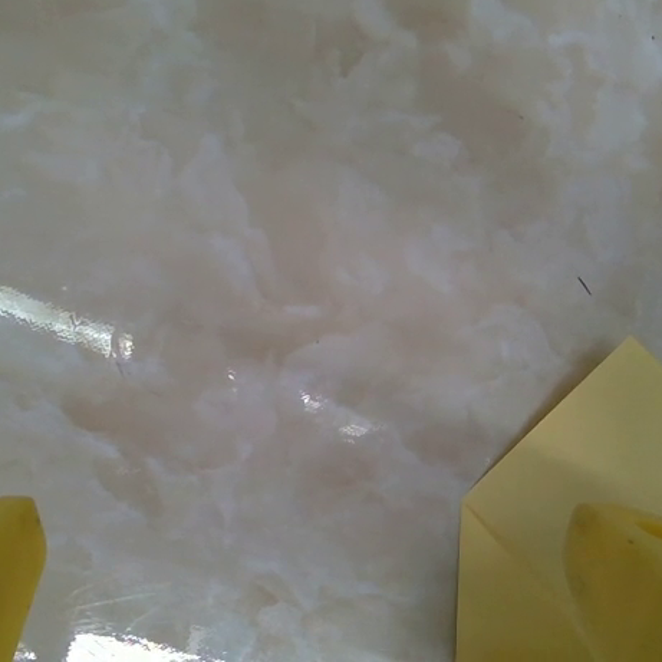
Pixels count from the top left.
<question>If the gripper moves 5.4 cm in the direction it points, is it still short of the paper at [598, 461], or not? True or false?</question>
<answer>true</answer>
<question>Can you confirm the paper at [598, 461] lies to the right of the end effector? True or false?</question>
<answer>true</answer>
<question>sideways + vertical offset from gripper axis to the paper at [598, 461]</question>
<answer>12.4 cm to the right and 8.6 cm down</answer>
